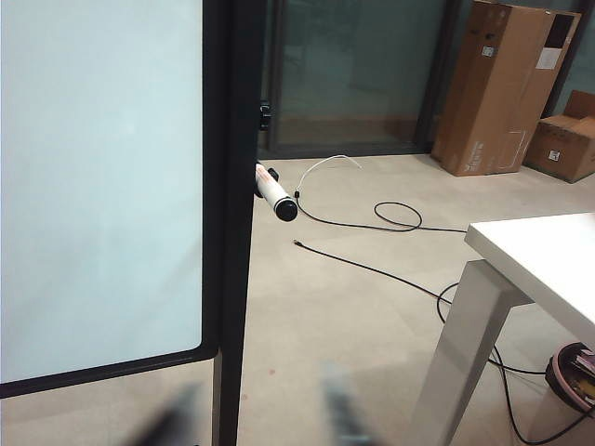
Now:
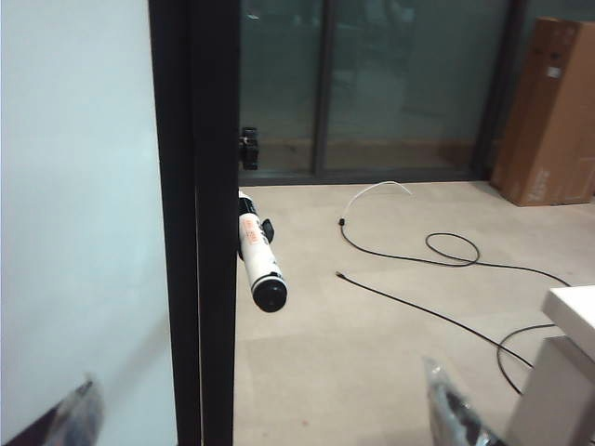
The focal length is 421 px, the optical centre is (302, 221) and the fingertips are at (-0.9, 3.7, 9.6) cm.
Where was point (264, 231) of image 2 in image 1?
[271, 175]
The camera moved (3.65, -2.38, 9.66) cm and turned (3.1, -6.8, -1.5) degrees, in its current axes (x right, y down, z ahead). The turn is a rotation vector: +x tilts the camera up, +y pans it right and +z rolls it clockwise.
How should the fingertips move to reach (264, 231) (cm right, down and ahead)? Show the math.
Same point in image 1: (271, 175)
Lens distortion: small
Without the rotation = (271, 175) rotated by (-3.1, 6.8, 1.5) degrees = (322, 198)
Shift in x = 322 - 264 = 58 px
Pixels from centre = 322 - 302 = 20 px
Depth = (focal length * move right - pixels from centre * move ahead) / shift = (421 * 3.65 - 20 * 9.66) / 58 = (1536.65 - 193.2) / 58 = 1343.45 / 58 = 23.2 cm
Right of the camera = (x - centre x) * depth / focal length = (264 - 302) * 23.2 / 421 = -2.1 cm
Down from the camera = (y - centre y) * depth / focal length = (231 - 221) * 23.2 / 421 = 0.6 cm
From the fingertips = (right, down, depth) - fingertips = (-2.1, 0.6, 23.2) - (-0.9, 3.7, 9.6) = (-1.2, -3.1, 13.6) cm
Between the fingers? no
